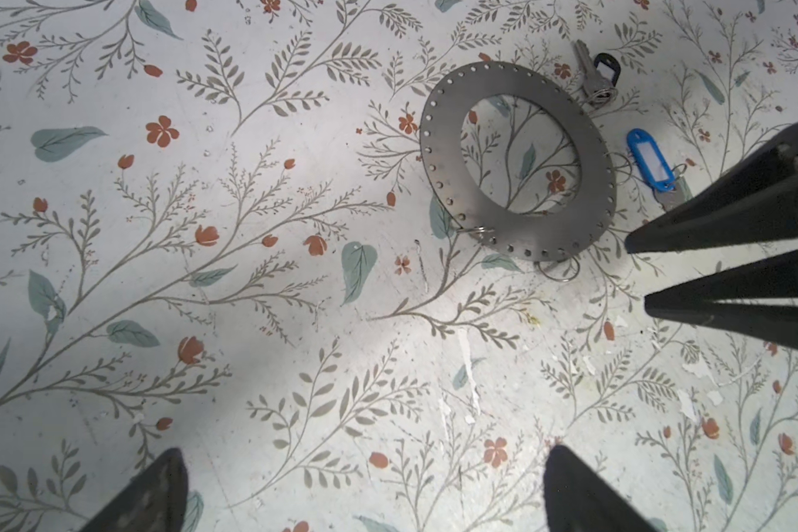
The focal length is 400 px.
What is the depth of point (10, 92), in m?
0.20
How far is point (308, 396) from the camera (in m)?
0.19
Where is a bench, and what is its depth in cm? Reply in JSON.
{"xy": [106, 318], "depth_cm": 18.1}
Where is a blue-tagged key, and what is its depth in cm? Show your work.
Position in the image: (649, 160)
Edge pixels: (631, 129), (668, 192)
Span in pixels = sqrt((668 - 631)^2 + (192 - 129)^2) = 73 px
Physical span ≈ 4.9 cm
Depth = focal length * physical span / span in pixels = 400 * 4.9 / 73 = 26.8 cm
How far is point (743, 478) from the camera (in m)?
0.23
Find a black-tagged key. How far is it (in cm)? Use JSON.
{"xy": [593, 76], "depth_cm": 29.7}
